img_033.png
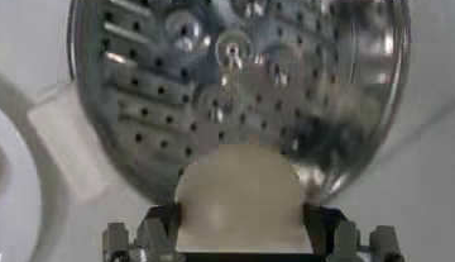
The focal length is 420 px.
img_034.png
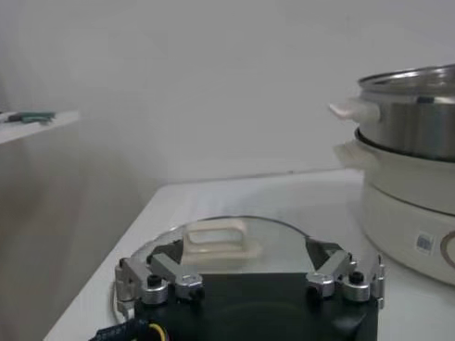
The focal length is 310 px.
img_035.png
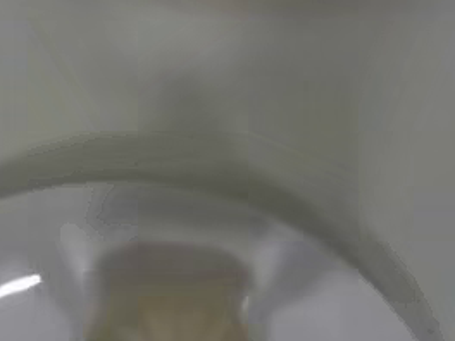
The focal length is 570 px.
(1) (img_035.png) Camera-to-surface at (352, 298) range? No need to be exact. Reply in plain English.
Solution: 254mm, roughly.
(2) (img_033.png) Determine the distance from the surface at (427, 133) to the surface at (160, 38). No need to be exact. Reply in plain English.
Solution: I'd say 518mm.
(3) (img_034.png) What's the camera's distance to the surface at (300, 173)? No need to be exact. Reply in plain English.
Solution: Close to 717mm.
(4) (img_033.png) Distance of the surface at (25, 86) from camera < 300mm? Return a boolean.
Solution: false
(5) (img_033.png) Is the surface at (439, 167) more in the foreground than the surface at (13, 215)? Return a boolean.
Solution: false
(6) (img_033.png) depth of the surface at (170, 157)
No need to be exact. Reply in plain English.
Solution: 383mm from the camera.
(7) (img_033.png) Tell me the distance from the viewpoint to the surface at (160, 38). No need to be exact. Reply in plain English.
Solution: 359mm.
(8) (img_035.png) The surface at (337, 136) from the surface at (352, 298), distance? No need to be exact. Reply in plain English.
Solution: I'd say 75mm.
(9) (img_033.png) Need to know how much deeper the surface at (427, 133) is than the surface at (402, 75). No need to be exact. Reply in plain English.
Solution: About 313mm further away.
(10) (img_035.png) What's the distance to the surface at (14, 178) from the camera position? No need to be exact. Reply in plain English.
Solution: I'd say 238mm.
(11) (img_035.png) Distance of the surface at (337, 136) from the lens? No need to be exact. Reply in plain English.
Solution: I'd say 275mm.
